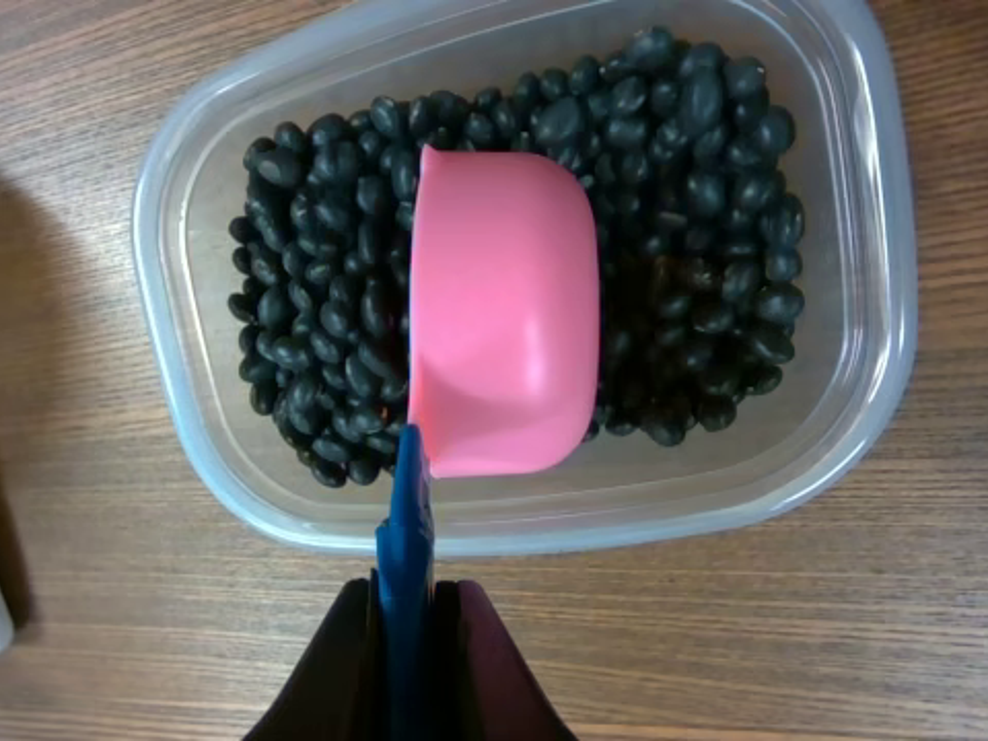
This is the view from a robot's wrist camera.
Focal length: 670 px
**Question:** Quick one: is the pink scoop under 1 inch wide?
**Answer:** No

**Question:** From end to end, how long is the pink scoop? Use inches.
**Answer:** 2.6 inches

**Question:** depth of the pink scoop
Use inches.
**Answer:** 5.1 inches

